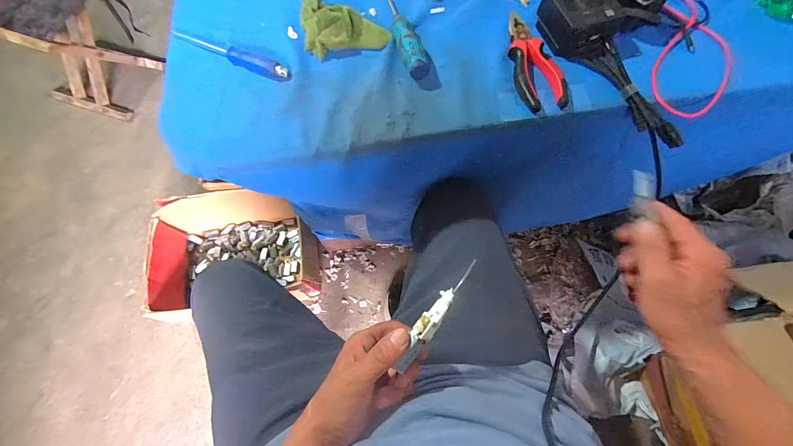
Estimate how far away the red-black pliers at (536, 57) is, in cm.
44.9
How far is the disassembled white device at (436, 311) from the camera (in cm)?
31.3
